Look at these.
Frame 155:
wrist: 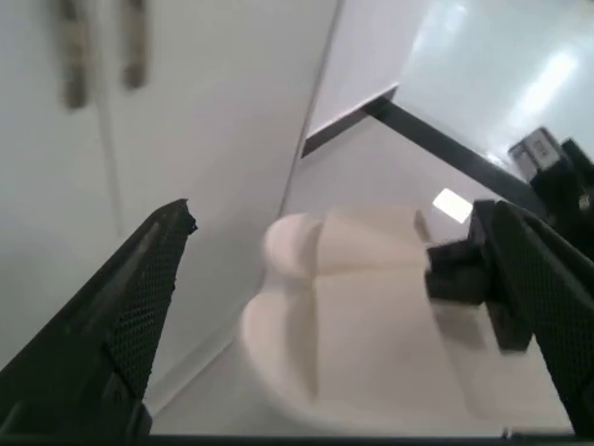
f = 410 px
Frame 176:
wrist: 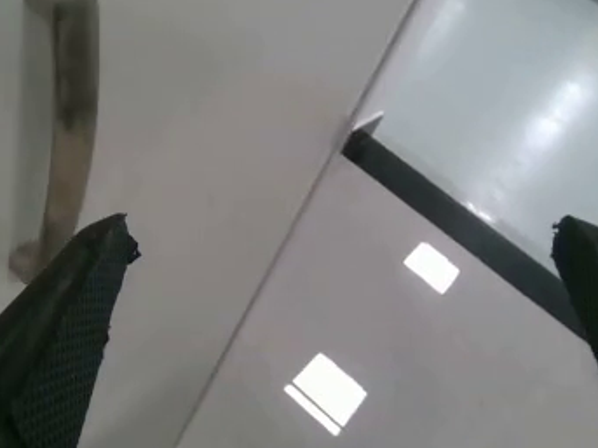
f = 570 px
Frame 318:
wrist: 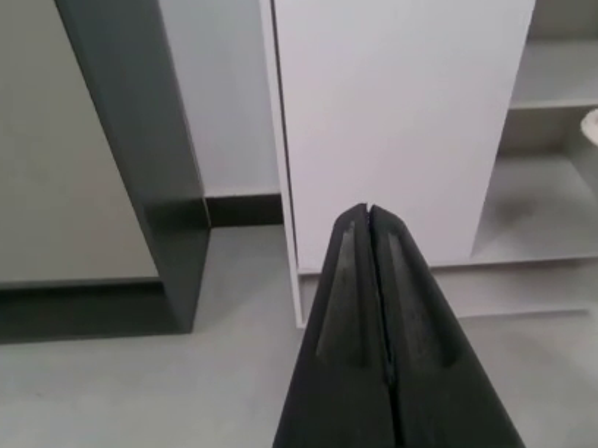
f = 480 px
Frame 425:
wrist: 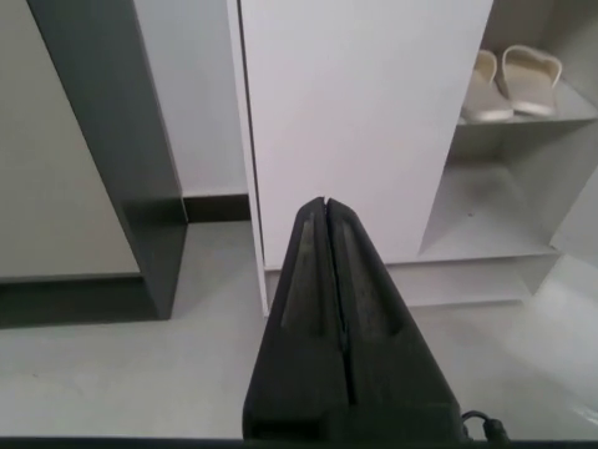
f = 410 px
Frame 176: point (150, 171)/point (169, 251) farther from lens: point (169, 251)
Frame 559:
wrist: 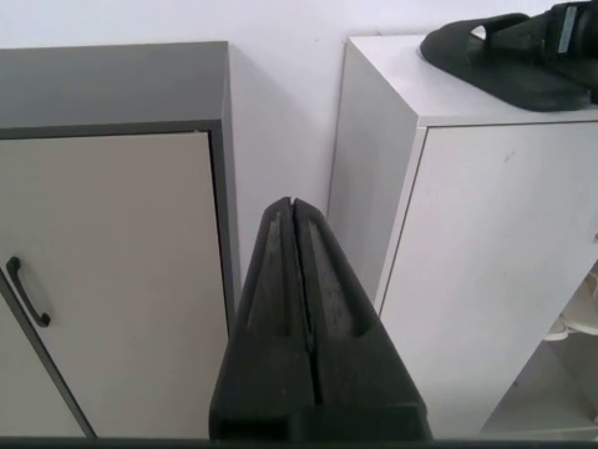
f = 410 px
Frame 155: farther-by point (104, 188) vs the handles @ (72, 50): 0.070 m
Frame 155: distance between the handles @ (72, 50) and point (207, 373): 0.660 m
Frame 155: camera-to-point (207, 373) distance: 0.777 m
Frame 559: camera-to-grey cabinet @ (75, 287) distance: 0.460 m
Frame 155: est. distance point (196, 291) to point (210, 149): 0.210 m
